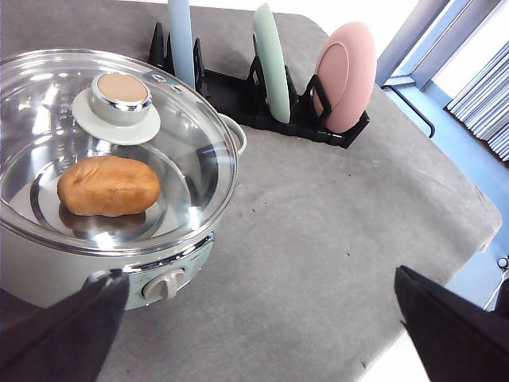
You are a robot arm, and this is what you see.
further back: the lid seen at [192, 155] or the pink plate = The pink plate.
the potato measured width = 60 mm.
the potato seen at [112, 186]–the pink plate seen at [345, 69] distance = 457 mm.
